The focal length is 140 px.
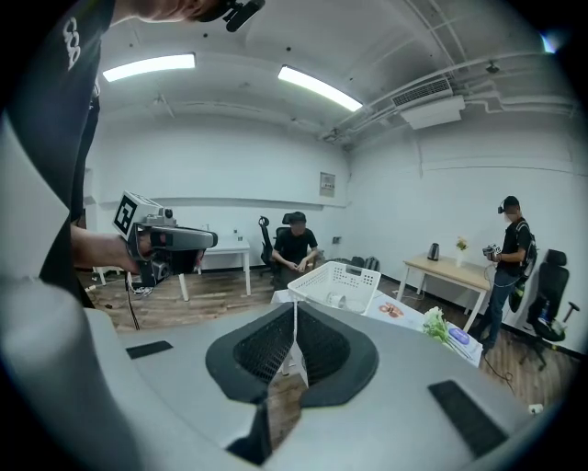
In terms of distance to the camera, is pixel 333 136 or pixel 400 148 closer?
pixel 400 148

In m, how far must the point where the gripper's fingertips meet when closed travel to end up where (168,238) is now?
0.20

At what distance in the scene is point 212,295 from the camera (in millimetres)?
1788

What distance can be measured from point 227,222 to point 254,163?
4.067ft

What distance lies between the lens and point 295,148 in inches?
106.27

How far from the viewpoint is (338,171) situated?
125.87 inches

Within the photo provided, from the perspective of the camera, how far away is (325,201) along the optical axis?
10.444ft

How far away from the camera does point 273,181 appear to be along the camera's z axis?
2.64 metres

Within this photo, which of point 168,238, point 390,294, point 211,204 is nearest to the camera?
point 168,238

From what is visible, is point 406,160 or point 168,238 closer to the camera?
point 168,238

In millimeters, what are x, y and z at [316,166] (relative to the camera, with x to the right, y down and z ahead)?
(484, -1558, 2949)

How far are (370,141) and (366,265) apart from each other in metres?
2.80

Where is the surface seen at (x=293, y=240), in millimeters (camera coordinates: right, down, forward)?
(-21, 74, 1749)

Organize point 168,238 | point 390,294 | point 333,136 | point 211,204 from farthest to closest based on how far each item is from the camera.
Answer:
point 333,136, point 211,204, point 390,294, point 168,238

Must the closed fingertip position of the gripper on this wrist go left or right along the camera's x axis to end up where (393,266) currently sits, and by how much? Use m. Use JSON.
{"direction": "right", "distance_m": 1.943}

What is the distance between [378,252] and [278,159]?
283.1cm

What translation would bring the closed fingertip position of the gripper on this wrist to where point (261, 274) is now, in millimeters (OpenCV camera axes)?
(-653, 726, 2512)

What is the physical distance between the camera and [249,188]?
2485mm

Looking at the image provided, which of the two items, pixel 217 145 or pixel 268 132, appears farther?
pixel 268 132

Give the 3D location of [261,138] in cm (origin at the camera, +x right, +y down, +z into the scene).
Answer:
(-66.9, -190.7, 239.7)

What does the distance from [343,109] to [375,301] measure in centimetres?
311.5

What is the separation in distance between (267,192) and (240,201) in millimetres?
555

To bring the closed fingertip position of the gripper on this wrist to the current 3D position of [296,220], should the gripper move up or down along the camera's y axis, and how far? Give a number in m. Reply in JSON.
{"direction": "up", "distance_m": 0.218}

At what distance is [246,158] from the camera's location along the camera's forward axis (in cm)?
236.5

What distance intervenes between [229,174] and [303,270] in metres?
2.13

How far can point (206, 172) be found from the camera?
6.973 feet

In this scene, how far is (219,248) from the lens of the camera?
1.61 metres
